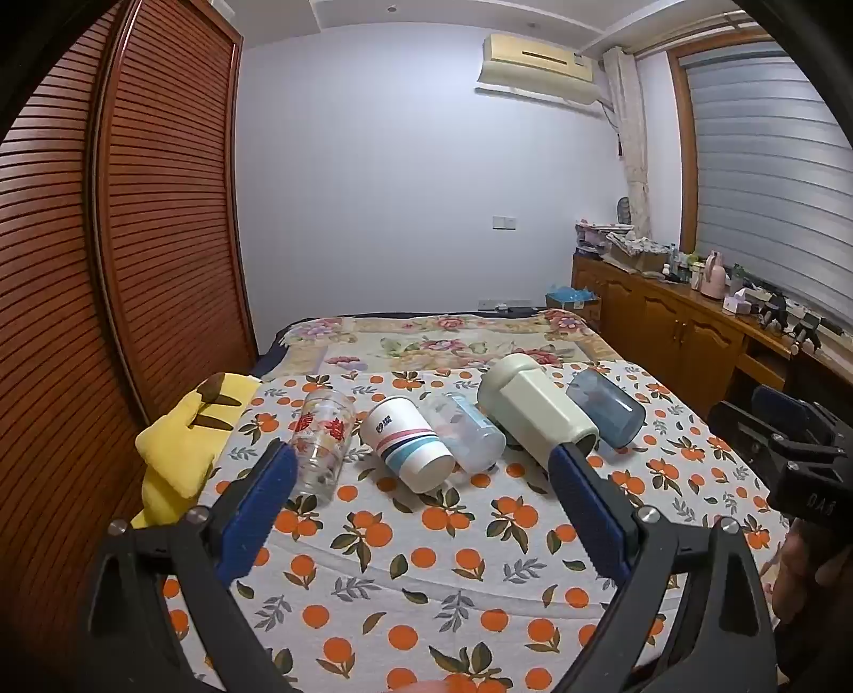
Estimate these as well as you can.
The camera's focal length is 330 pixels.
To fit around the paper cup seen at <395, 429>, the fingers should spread 0.057 meters.
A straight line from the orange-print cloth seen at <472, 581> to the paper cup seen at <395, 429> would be 0.159 meters long.
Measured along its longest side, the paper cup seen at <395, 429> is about 0.100 meters.
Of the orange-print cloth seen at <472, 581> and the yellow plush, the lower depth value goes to the orange-print cloth.
